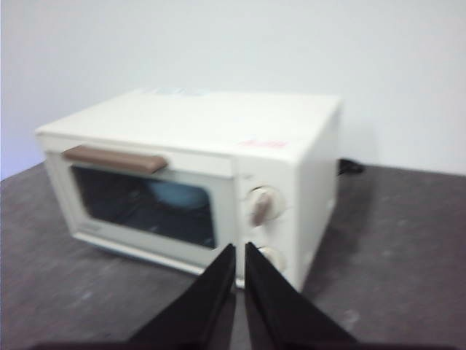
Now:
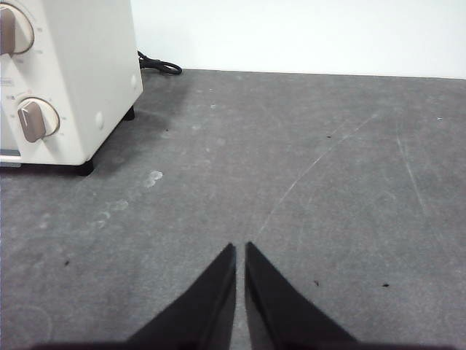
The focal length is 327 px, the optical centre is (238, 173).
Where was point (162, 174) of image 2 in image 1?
[358, 315]
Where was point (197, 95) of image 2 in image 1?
[383, 204]
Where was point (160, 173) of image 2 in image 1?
[356, 314]
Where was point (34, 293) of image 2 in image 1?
out of view
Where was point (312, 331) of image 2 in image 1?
on the gripper
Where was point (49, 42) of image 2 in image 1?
[293, 217]
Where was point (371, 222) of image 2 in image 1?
out of view
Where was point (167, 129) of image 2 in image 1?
[356, 252]
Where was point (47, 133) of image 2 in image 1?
hidden
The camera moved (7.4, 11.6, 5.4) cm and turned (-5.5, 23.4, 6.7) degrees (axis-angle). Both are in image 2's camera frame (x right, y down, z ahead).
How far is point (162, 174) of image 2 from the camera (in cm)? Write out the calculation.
Match in image 1: (358, 315)
Lens distortion: small
Without the rotation = (358, 315) rotated by (5.5, -23.4, -6.7) degrees = (230, 265)
Disparity in y = 265 − 174 = 91 px
Pixels from centre = 265 − 173 = 92 px
Depth = (focal length × move down − pixels from centre × move ahead) / disparity = (327 × 11.6 − 92 × 5.4) / 91 = (3793.2 − 496.8) / 91 = 3296.4 / 91 = 36.2 cm
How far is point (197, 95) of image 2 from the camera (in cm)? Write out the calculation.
Match in image 1: (383, 204)
Lens distortion: small
Without the rotation = (383, 204) rotated by (5.5, -23.4, -6.7) degrees = (242, 163)
Disparity in y = 163 − 95 = 68 px
Pixels from centre = 163 − 173 = -10 px
Depth = (focal length × move down − pixels from centre × move ahead) / disparity = (327 × 11.6 − (-10) × 5.4) / 68 = (3793.2 − (-54)) / 68 = 3847.2 / 68 = 56.6 cm
